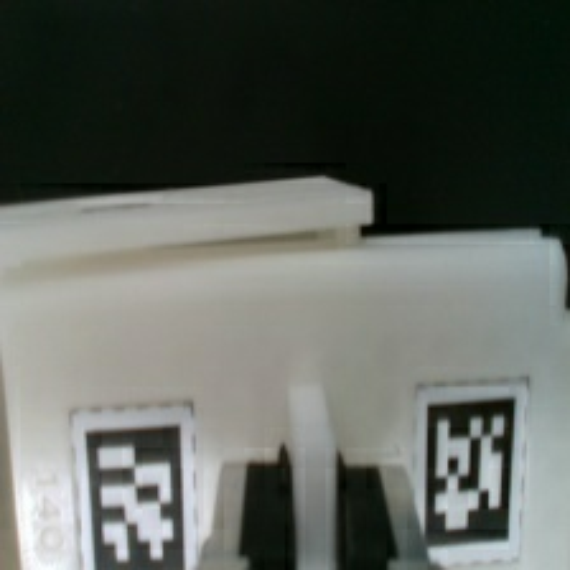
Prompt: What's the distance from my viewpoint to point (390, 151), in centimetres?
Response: ~14.2 cm

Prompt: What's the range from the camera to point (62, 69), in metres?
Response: ~0.130 m

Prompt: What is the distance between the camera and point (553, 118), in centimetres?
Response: ~14.6 cm

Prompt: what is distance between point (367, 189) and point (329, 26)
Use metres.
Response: ~0.034 m

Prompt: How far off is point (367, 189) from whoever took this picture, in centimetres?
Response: ~14.2 cm

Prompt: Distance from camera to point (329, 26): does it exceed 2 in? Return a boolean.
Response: true

